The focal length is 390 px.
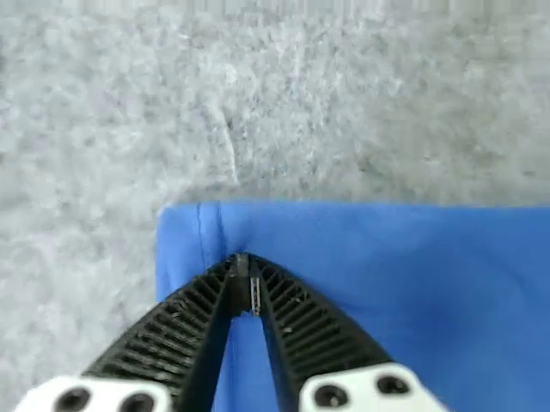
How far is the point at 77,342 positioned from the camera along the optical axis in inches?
5.61

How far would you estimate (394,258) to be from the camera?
13.4cm

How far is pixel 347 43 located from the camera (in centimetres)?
13.1

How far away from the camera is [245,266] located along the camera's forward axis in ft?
0.407

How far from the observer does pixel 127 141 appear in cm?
13.3

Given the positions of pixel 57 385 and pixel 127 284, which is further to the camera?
pixel 127 284

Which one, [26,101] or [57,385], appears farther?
[26,101]

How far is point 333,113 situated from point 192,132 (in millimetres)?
49

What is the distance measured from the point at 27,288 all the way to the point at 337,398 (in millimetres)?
119

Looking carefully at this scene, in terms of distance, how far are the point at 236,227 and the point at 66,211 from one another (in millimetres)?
60

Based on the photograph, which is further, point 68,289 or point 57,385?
point 68,289

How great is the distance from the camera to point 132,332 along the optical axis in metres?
0.091

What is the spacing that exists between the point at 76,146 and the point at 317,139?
8.2 cm

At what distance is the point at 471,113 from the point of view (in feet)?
0.445

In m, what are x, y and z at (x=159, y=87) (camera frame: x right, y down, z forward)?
(-0.035, -0.038, 0.131)

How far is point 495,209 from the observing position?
0.133m

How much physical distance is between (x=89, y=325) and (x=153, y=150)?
2.67 inches

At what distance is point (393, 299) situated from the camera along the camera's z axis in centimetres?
13.6

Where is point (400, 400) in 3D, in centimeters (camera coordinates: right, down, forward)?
(2.4, 3.6, 7.0)

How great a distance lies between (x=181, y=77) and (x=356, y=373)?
0.103 metres

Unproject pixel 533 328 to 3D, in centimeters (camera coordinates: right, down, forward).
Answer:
(9.4, 4.5, 13.6)
